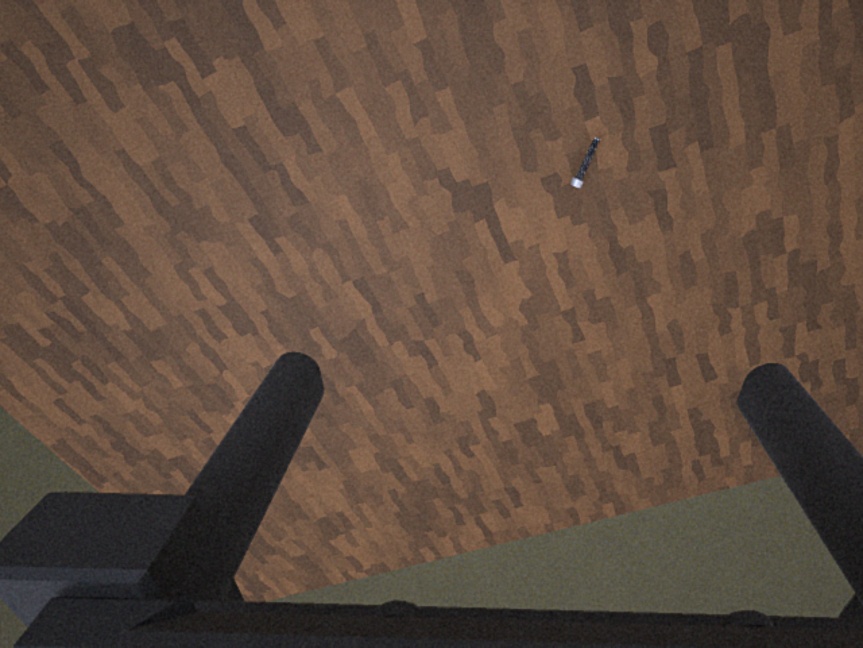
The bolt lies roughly 0.23m from the fingertips.
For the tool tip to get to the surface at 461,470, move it 0.04m to the left, 0.28m down and 0.22m forward.
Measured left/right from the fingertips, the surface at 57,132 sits 0.28m to the left.
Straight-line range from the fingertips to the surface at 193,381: 0.38m.
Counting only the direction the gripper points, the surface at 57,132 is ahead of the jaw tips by 0.23m.
